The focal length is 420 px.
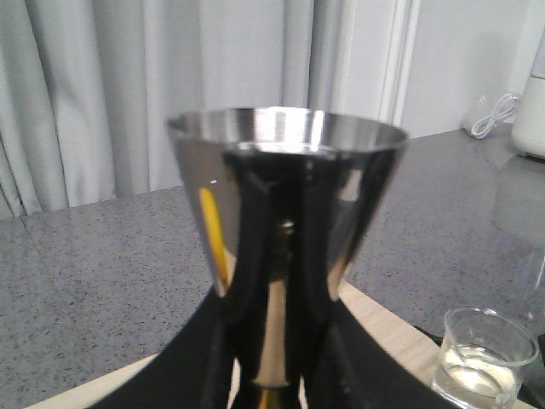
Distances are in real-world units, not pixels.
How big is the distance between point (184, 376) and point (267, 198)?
2.9cm

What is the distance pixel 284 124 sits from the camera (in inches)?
4.44

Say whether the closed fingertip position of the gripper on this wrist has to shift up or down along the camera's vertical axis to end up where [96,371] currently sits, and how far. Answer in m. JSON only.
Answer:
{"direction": "down", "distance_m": 0.098}

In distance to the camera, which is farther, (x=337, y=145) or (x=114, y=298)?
(x=114, y=298)

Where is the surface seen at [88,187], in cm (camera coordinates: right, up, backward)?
(-24.7, -0.1, -56.4)

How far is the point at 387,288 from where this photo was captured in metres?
0.422

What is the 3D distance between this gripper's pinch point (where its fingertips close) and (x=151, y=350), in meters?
0.246

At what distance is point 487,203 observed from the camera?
648 millimetres

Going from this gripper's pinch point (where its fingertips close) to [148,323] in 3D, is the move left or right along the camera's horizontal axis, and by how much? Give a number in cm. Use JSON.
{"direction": "left", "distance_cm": 10.4}

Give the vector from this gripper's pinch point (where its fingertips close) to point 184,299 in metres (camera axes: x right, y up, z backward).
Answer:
(-0.081, -0.070, -0.270)

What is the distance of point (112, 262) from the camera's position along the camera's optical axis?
1.432ft

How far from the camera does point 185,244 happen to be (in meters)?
0.479

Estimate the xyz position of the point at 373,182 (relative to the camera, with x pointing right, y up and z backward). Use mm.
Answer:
(16, 1, -68)

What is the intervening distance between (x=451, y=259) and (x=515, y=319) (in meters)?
0.105

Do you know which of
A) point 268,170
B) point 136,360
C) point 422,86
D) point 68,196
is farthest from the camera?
point 422,86

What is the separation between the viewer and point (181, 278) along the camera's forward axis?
41.6 centimetres

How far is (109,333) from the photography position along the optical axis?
0.339 m

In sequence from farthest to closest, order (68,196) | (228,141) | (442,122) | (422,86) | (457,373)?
(442,122), (422,86), (68,196), (457,373), (228,141)

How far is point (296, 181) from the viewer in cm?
6.1

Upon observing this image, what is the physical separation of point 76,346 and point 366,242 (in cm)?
32.6

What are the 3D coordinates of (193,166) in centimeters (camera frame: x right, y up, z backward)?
(-1.3, 0.3, -6.8)

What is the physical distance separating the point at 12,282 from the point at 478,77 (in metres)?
1.066

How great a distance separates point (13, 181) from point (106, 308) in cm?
24.0

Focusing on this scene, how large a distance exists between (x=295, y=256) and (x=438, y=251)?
0.475 metres

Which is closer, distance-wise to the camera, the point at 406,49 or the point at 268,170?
the point at 268,170

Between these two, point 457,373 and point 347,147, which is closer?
point 347,147

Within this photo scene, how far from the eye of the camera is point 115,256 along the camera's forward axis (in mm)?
447
